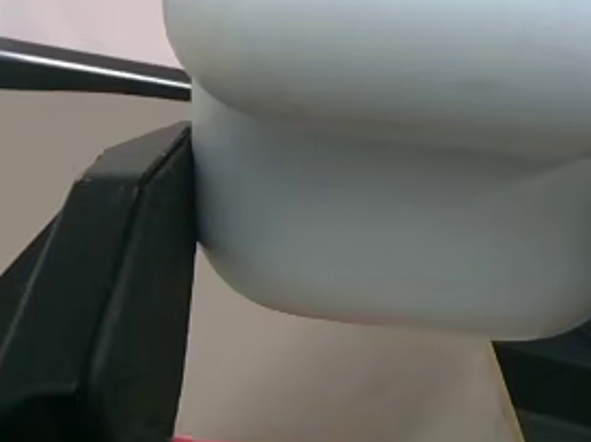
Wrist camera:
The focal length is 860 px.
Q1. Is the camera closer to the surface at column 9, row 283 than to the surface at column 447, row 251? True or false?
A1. True.

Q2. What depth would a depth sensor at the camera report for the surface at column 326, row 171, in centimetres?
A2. 8.9 centimeters.

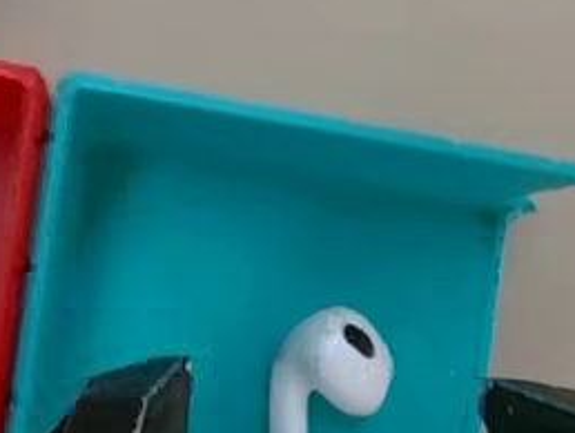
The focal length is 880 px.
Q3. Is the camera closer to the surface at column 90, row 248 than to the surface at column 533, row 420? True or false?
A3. False.

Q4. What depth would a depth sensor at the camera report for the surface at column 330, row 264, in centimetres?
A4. 14.7 centimeters.

